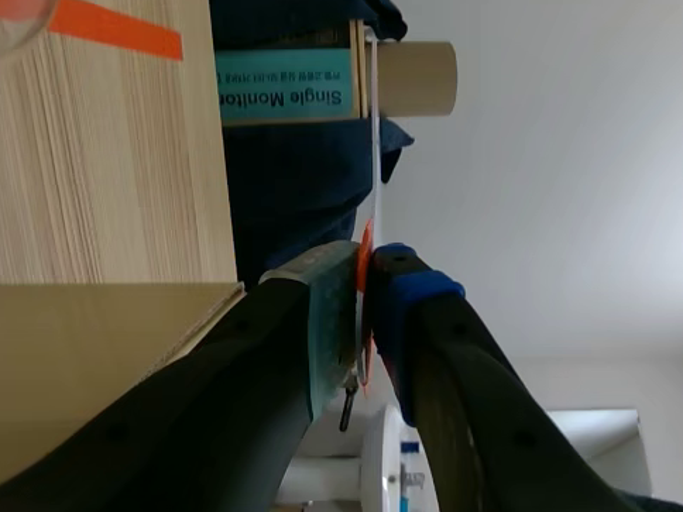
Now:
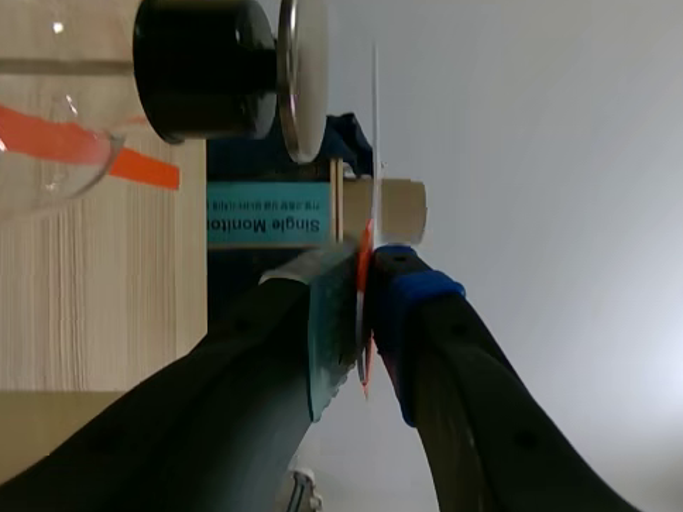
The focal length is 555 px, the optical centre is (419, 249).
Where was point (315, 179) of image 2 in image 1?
[334, 45]
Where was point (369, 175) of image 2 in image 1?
[391, 41]
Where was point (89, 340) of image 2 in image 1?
[99, 228]
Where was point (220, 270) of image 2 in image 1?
[238, 146]
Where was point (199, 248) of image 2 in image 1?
[213, 126]
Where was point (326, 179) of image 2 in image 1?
[346, 45]
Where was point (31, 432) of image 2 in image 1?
[29, 331]
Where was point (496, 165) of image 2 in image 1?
[533, 26]
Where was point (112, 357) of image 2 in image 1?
[127, 244]
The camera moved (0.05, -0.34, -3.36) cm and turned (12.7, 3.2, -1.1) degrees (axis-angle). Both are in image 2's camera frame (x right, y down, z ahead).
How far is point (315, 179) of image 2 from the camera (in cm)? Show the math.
Same point in image 1: (334, 45)
Lens distortion: small
Corrected for the turn = (334, 45) rotated by (-12.7, -3.2, 1.1) degrees = (310, 173)
Disparity in y = 173 - 179 = -6 px, too small to triangulate
Depth ≈ 58.4 cm
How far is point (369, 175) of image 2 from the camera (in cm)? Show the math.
Same point in image 1: (391, 41)
Lens distortion: small
Corrected for the turn = (391, 41) rotated by (-12.7, -3.2, 1.1) degrees = (365, 171)
Disparity in x = 365 - 369 = -4 px, too small to triangulate
Depth ≈ 66.0 cm
